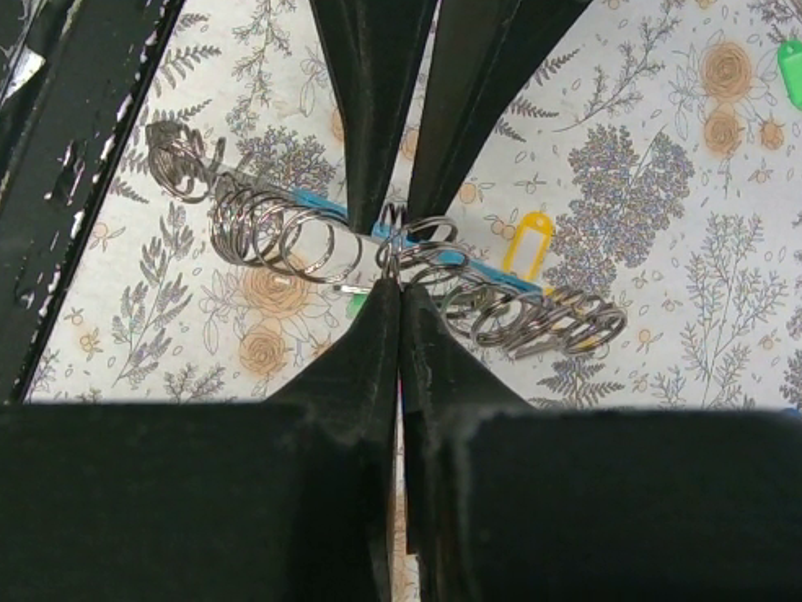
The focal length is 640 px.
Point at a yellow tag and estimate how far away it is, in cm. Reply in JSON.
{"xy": [530, 242], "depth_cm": 40.7}
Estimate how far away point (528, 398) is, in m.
0.415
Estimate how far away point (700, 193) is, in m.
0.429
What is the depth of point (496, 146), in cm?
40.1
